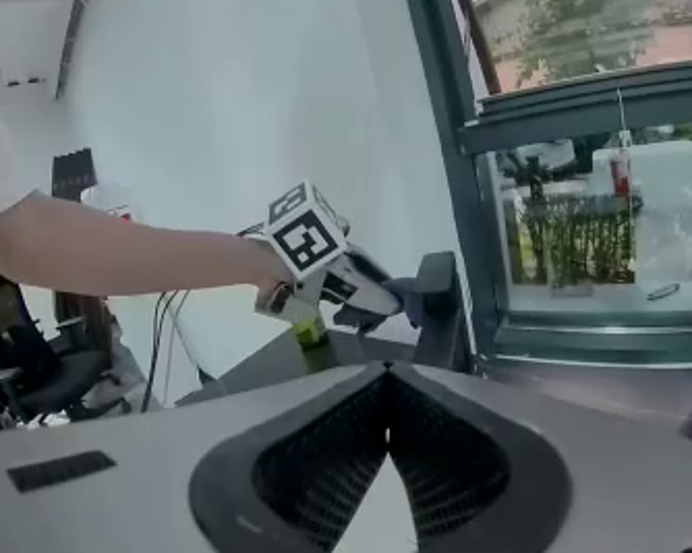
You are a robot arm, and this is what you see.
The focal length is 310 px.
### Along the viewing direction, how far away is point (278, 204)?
Around 34.8 cm.

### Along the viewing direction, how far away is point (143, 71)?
Around 95.5 cm.

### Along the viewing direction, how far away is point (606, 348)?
Around 67.0 cm.

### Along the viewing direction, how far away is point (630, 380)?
Around 29.4 cm.

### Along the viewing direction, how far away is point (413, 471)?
Around 10.0 cm.

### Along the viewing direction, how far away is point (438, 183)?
Around 63.6 cm.

